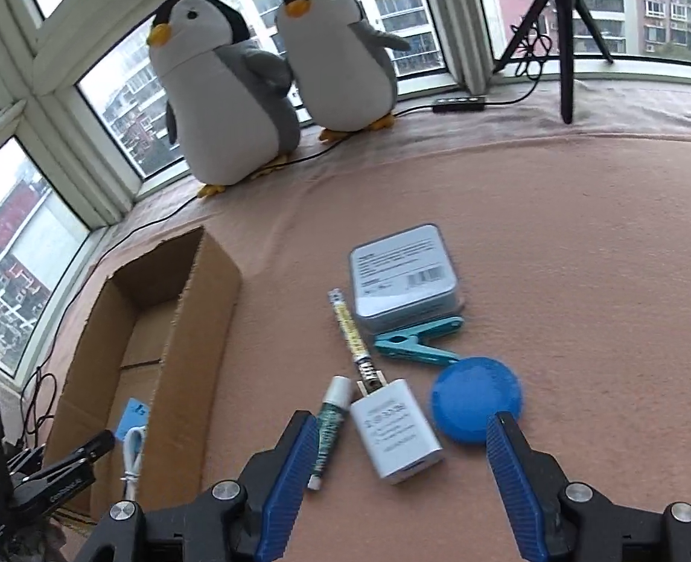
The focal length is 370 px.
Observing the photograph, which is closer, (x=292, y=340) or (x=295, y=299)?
(x=292, y=340)

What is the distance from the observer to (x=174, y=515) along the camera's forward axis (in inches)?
2.65

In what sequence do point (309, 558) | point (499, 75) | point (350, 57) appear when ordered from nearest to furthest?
point (309, 558), point (350, 57), point (499, 75)

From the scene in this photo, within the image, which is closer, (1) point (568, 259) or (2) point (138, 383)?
(1) point (568, 259)

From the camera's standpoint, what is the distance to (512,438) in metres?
0.088

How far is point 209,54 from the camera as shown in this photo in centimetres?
37.9

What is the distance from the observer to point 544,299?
0.702ft

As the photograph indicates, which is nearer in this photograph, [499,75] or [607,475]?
[607,475]

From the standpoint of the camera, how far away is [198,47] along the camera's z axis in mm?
370

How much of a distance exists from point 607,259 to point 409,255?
141 millimetres

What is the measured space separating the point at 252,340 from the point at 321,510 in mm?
149

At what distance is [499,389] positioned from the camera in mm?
177

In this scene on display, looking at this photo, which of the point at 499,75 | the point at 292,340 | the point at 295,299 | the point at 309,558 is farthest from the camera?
the point at 499,75

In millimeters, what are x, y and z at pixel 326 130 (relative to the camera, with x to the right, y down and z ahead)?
(-31, -208, 485)

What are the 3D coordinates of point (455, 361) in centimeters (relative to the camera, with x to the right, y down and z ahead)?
(6.3, 4.6, 20.4)

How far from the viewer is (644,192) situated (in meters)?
0.234

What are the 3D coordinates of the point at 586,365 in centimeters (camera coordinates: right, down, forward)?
(13.6, 4.6, 17.5)

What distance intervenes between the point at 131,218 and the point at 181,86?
1.180ft

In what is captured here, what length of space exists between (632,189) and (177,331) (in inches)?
14.78

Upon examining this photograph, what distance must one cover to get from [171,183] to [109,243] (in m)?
0.173

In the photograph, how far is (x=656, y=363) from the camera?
155 mm

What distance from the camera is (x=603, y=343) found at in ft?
0.585

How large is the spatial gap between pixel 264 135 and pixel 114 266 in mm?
334
